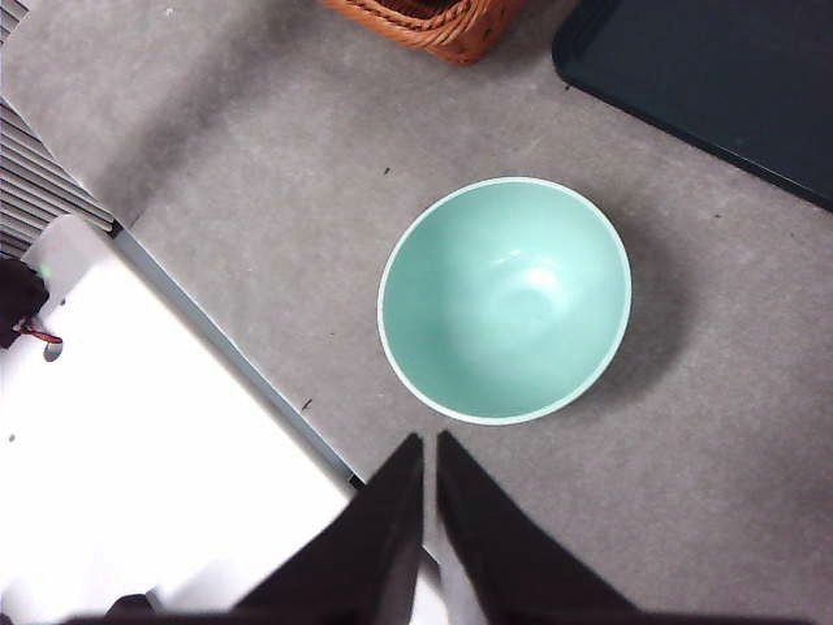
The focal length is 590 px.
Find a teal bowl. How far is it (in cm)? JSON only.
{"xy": [505, 300], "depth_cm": 32.4}
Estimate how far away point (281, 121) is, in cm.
42.8
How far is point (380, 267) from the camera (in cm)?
36.3
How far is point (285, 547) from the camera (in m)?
0.330
